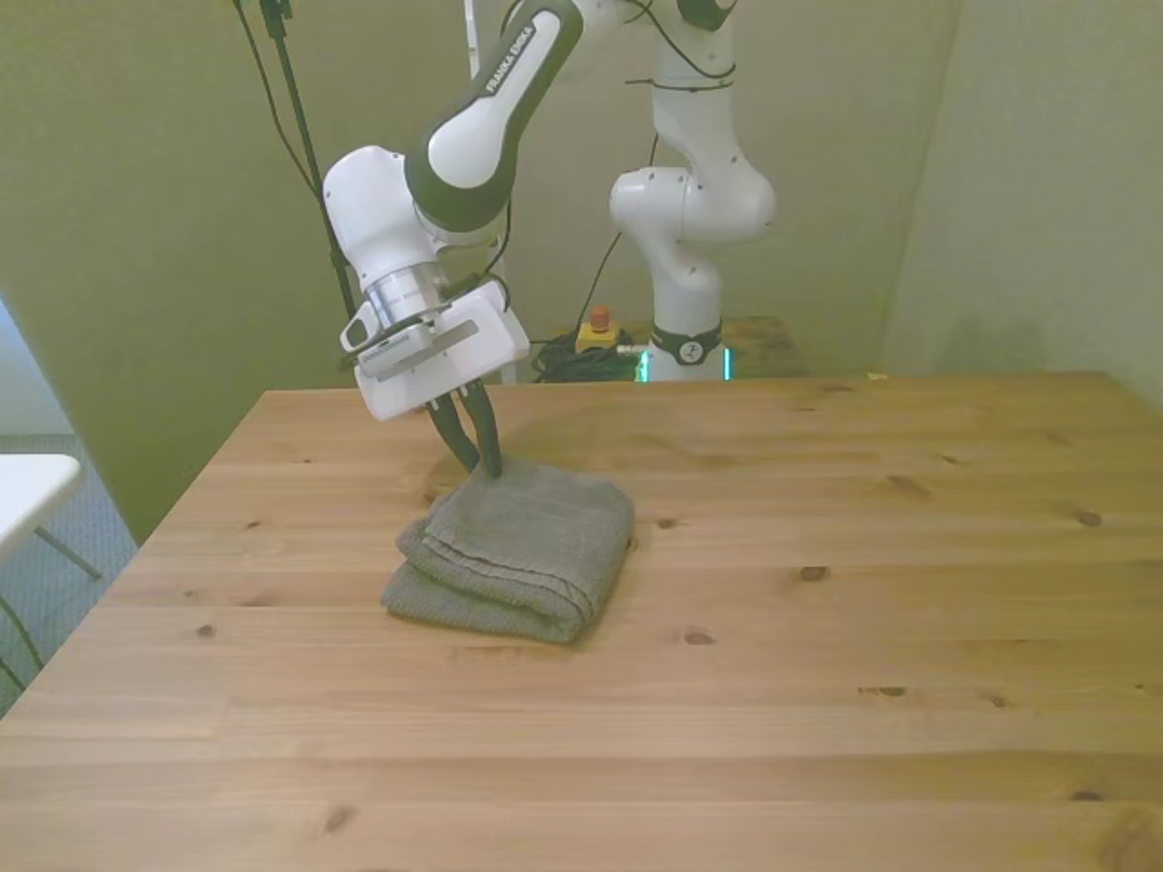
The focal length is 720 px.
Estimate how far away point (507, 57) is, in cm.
65.4
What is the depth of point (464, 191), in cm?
62.8
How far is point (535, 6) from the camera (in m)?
0.671
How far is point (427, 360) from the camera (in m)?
0.733
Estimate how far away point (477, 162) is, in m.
0.627
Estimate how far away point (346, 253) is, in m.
0.715
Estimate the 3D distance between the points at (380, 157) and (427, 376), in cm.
22.1
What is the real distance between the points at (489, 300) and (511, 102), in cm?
17.8
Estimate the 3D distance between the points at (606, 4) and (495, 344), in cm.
37.1
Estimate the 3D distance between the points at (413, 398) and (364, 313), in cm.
9.9
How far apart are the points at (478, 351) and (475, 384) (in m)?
0.038
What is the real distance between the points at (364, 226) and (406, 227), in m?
0.040
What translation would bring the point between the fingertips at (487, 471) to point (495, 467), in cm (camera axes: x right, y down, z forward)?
1.0, -0.5, -1.8
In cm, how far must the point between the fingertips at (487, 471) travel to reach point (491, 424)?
5.3
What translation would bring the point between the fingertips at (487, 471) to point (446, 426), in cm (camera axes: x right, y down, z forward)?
-4.3, -4.8, -0.8
